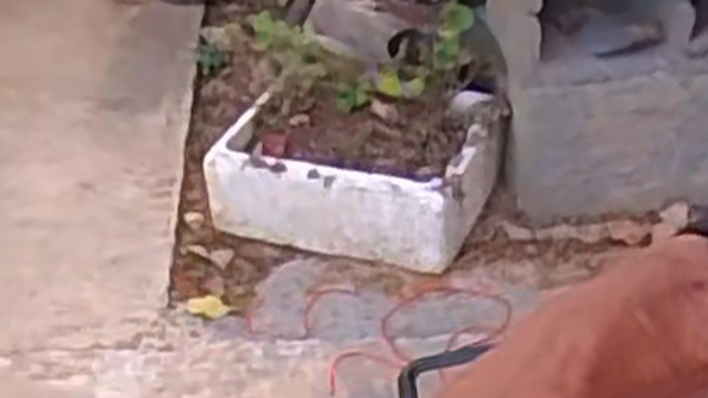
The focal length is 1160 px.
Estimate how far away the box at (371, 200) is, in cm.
142.1
